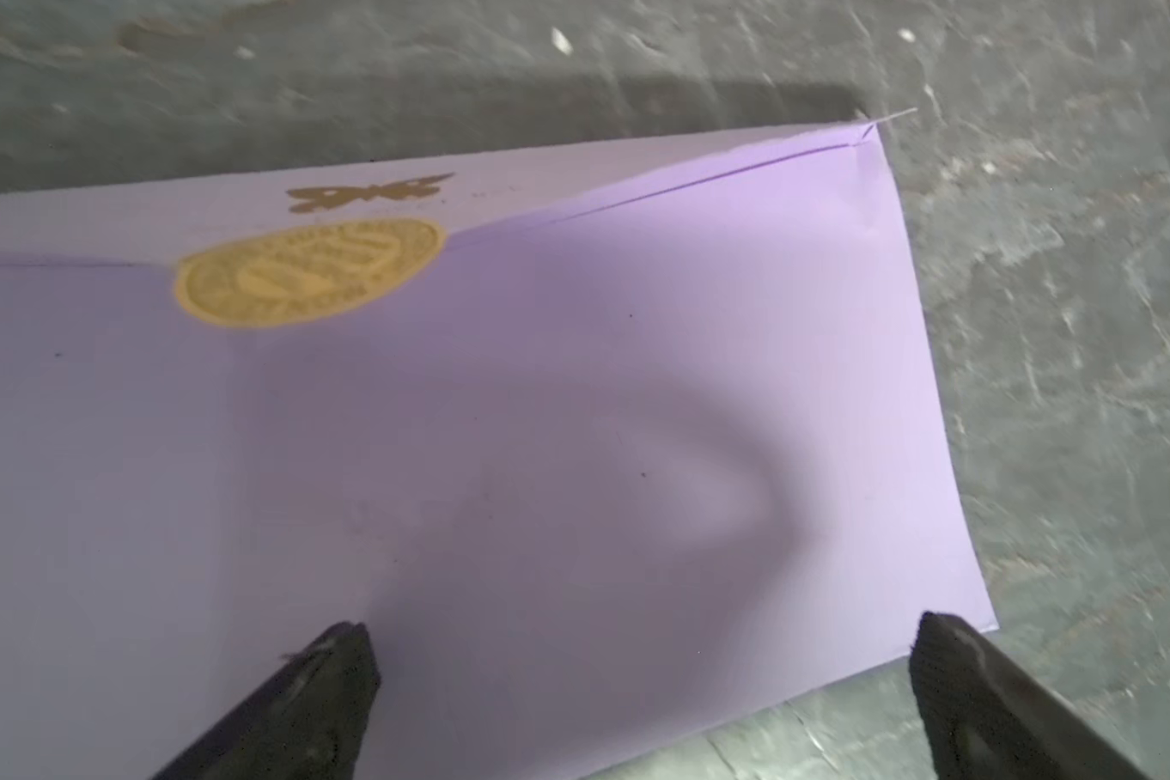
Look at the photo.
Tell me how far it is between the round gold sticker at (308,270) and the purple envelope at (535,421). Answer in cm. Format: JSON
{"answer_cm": 4.6}
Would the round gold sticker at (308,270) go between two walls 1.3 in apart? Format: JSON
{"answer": true}
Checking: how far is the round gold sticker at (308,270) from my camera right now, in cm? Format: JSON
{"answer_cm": 10.1}
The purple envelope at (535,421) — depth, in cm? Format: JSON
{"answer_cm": 10.6}
